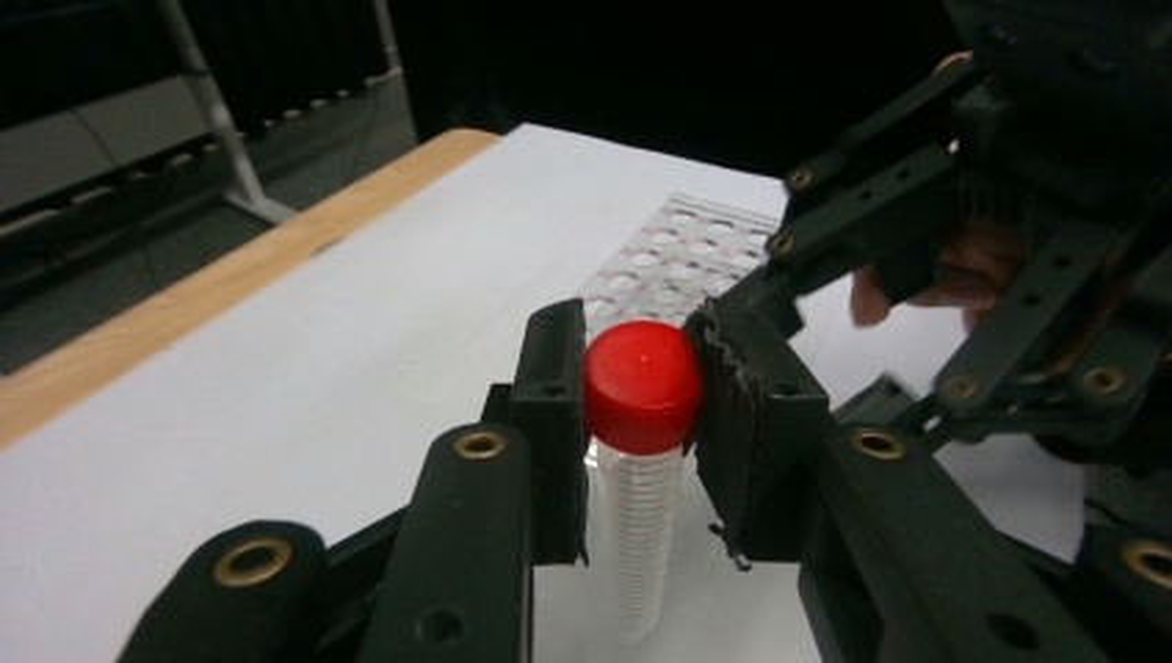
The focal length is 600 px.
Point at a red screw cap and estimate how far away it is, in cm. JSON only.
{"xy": [645, 390], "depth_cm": 8.6}
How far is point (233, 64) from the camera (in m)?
1.96
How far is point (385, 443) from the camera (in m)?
0.33
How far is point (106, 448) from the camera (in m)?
0.33
